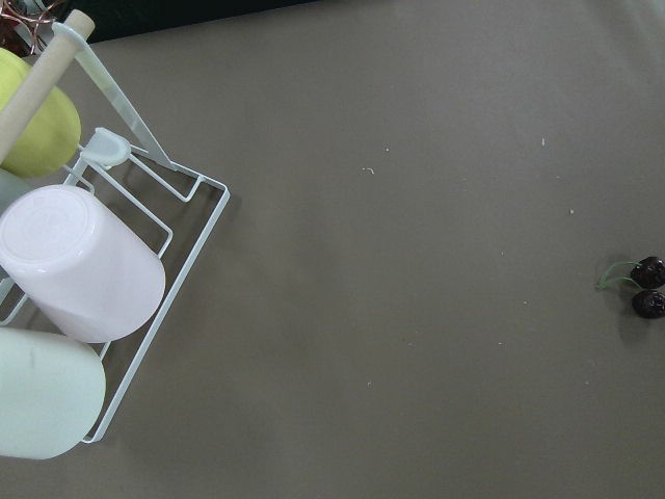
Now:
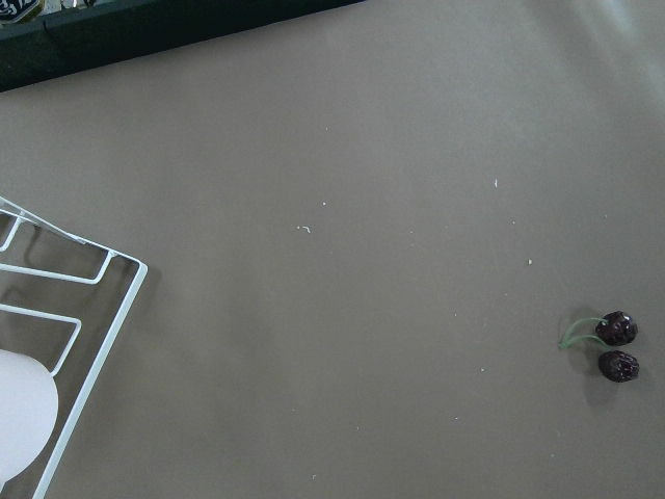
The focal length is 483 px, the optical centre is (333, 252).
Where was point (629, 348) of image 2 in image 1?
[661, 290]
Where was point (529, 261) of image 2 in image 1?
[571, 211]
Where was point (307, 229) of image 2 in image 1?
[371, 170]
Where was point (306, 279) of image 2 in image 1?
[368, 213]
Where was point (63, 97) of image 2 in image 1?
[162, 47]
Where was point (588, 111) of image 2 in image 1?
[629, 85]
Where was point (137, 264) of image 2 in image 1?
[222, 190]
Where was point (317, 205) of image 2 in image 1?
[381, 151]
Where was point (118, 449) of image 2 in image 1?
[198, 347]
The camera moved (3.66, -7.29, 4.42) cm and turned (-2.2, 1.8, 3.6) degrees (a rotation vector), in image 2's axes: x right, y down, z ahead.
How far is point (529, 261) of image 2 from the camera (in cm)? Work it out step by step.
Match in image 1: (571, 211)
Lens distortion: small
Without the rotation = (571, 211) rotated by (2.2, -1.8, -3.6) degrees = (550, 179)
Disparity in y = 179 - 261 = -82 px
Pixels from centre = 179 - 252 = -73 px
Depth = (focal length × move down - pixels from centre × move ahead) / disparity = (483 × (-7.29) - (-73) × 4.42) / (-82) = (-3521.07 - (-322.66)) / (-82) = -3198.41 / (-82) = 39.0 cm
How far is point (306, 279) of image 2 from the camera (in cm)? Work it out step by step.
Match in image 1: (368, 213)
Lens distortion: small
Without the rotation = (368, 213) rotated by (2.2, -1.8, -3.6) degrees = (350, 193)
Disparity in y = 193 - 279 = -86 px
Pixels from centre = 193 - 252 = -59 px
Depth = (focal length × move down - pixels from centre × move ahead) / disparity = (483 × (-7.29) - (-59) × 4.42) / (-86) = (-3521.07 - (-260.78)) / (-86) = -3260.29 / (-86) = 37.9 cm
